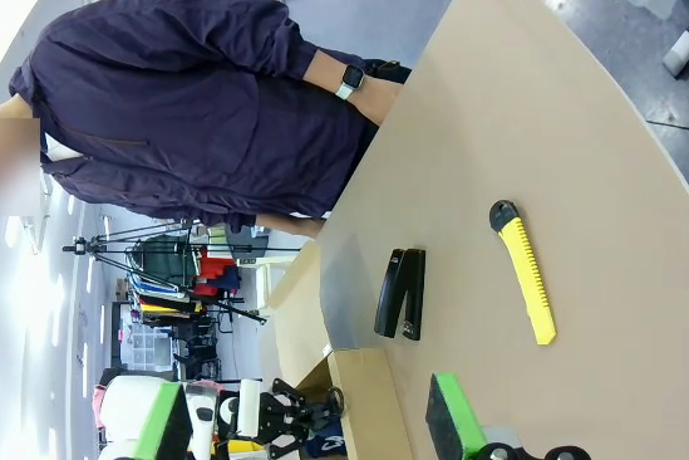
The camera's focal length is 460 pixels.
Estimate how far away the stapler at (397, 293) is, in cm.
61.0
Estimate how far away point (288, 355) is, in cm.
81.7
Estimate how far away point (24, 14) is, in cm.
277.7
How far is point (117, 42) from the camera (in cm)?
62.1
